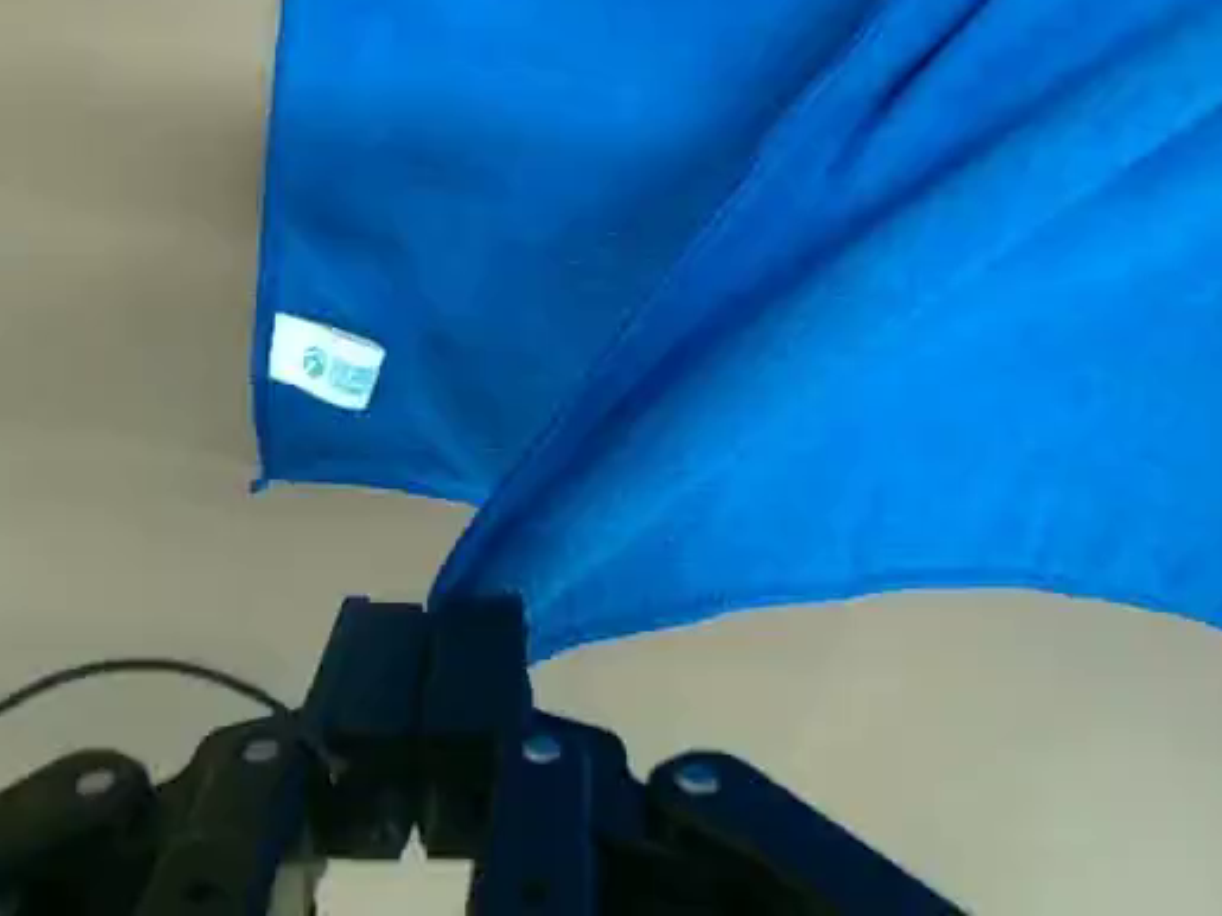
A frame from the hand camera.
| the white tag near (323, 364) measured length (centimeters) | 3.3 |
